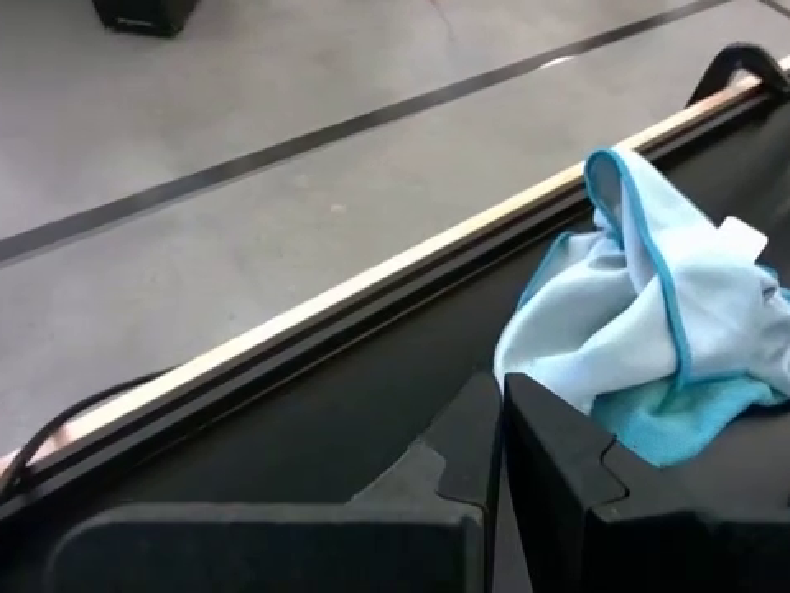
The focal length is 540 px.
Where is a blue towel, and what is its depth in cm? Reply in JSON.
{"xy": [659, 331], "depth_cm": 29.6}
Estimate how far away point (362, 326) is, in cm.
34.1
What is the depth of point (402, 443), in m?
0.308
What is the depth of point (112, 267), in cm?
134.0
